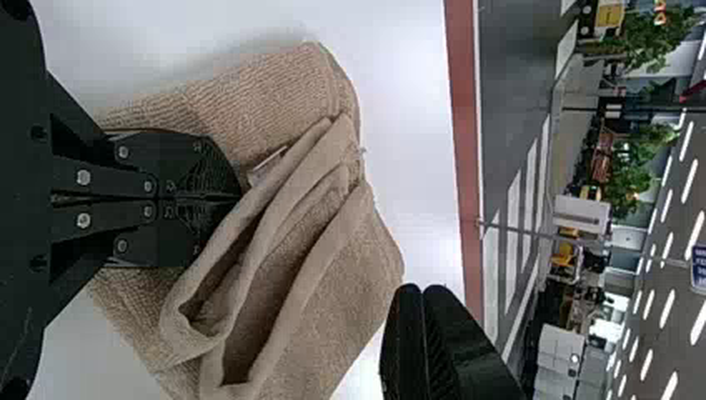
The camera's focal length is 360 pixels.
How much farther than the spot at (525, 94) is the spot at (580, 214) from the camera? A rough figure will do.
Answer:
About 3.0 meters.
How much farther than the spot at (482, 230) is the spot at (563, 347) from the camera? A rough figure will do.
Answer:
About 4.1 meters.
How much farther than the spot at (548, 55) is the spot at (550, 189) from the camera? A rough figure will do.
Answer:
About 1.7 meters.
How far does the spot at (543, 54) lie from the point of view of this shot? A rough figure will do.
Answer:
About 4.3 meters.
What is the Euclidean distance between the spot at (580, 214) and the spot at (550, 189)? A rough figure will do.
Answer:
About 1.2 meters.
